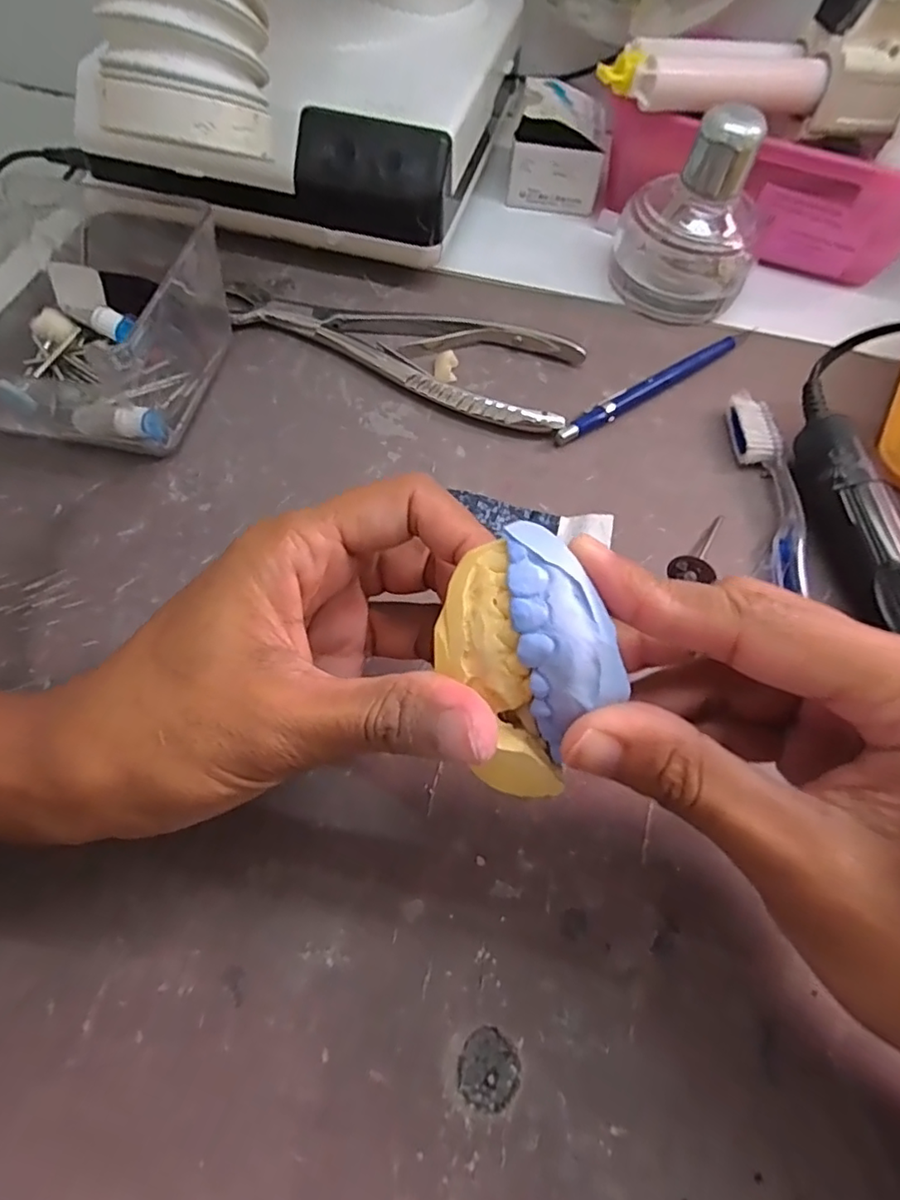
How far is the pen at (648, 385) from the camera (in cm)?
29.2
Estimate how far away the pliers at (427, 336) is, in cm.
29.4
